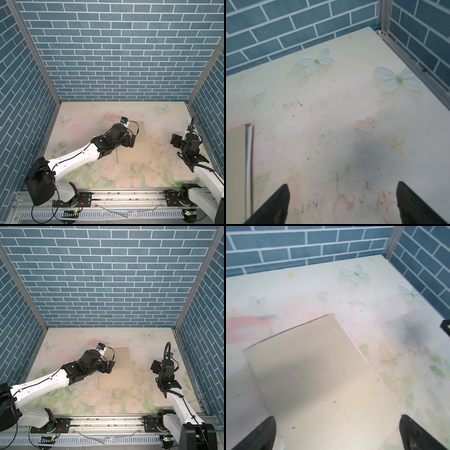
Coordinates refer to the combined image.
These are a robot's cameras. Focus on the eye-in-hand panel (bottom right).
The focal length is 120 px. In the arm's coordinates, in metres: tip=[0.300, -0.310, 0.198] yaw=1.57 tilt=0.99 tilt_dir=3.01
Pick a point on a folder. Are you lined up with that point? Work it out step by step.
Folder: at (317, 373)
Spot straight below the gripper: (318, 421)
Error right in the image: about -0.007 m
Error up in the image: about 0.092 m
Image right, in the arm's axes = (cos(yaw), sin(yaw)) = (cos(1.57), sin(1.57)) = (0.001, 1.000)
Image up, in the arm's axes = (-sin(yaw), cos(yaw)) = (-1.000, 0.001)
Move = error right * image right + error up * image up = -0.007 * (0.001, 1.000) + 0.092 * (-1.000, 0.001) = (-0.092, -0.007) m
New position = tip + move = (0.300, -0.310) + (-0.092, -0.007) = (0.208, -0.317) m
Length of the move = sqrt((-0.092)^2 + (-0.007)^2) = 0.092 m
Lined up (within 0.02 m)? 0.092 >= 0.02, so no
